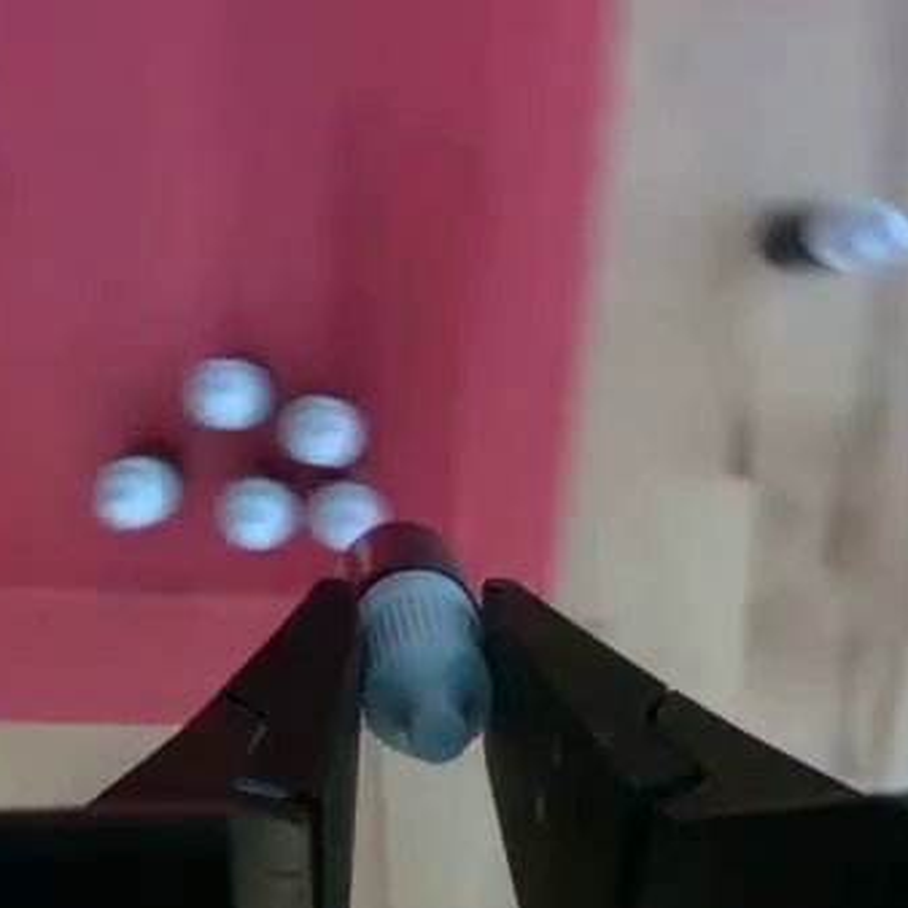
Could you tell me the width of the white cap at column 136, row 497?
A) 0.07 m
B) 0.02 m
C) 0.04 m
B
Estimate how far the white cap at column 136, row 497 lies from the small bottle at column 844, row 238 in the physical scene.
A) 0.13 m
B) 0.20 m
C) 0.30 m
B
